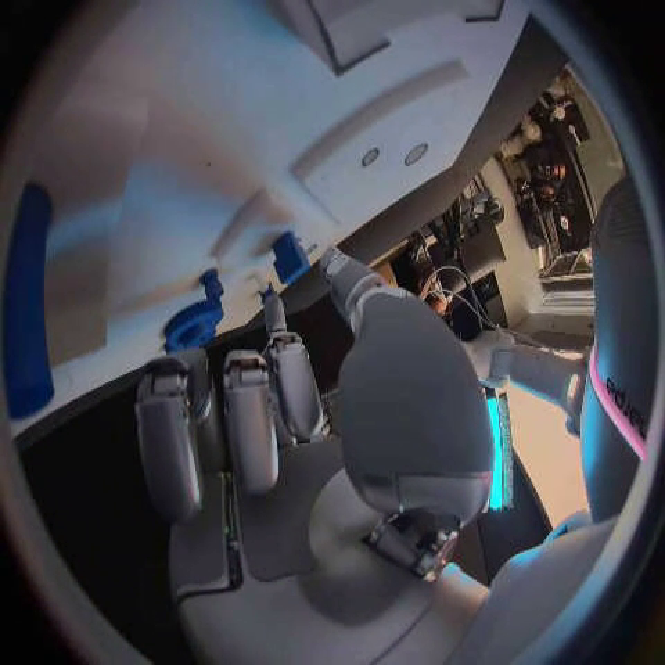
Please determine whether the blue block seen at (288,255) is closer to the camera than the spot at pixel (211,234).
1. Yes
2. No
2. No
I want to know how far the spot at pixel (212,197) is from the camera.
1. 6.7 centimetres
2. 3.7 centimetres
1. 6.7 centimetres
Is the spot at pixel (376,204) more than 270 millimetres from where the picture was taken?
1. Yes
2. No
2. No
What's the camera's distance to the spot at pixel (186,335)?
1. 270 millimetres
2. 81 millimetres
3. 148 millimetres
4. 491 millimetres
3. 148 millimetres
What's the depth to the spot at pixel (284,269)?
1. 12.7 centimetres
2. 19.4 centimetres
1. 12.7 centimetres
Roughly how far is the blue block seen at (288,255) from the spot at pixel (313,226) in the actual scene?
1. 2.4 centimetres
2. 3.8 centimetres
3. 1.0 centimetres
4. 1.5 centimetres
2. 3.8 centimetres
